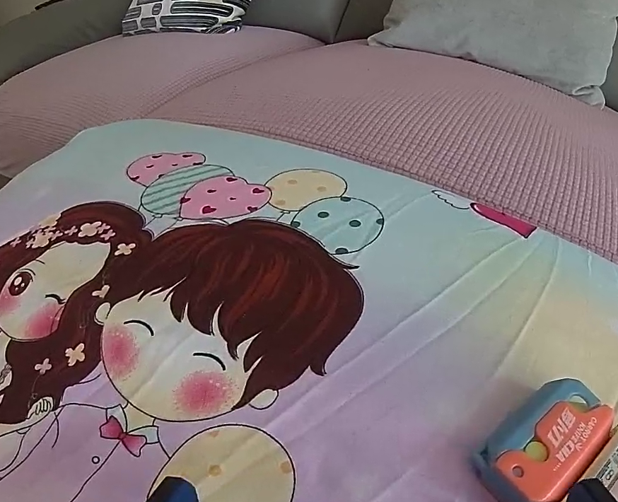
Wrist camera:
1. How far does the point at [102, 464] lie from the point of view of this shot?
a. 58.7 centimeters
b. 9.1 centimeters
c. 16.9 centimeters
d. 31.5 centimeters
c.
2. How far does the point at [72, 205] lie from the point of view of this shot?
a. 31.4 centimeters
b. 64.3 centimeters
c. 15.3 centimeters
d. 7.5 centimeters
a.
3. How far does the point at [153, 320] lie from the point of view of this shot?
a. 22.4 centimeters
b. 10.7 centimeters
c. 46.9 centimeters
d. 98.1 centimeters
a.
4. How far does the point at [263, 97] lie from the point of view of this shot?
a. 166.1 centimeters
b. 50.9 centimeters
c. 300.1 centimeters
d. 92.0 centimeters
b.
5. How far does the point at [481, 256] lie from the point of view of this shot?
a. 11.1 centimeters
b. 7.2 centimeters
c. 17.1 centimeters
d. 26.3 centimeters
d.
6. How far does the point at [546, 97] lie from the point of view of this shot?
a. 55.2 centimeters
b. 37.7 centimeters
a.
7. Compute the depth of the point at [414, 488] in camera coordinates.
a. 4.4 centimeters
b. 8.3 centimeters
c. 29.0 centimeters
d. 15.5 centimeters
d.
